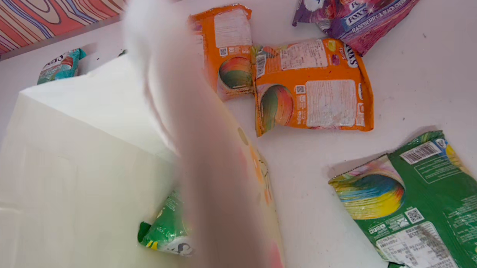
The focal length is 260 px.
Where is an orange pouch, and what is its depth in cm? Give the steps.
Position in the image: (312, 82)
Edge pixels: (255, 89), (369, 83)
Apparent span = sqrt((369 - 255)^2 + (89 - 83)^2) = 114 px
Real span ≈ 14.7 cm
Distance = focal length * real span / apparent span = 260 * 14.7 / 114 = 33.5 cm
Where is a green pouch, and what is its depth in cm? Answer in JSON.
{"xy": [429, 219], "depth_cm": 25.7}
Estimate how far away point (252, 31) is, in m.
0.431
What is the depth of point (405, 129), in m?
0.317
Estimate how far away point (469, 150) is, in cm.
29.0
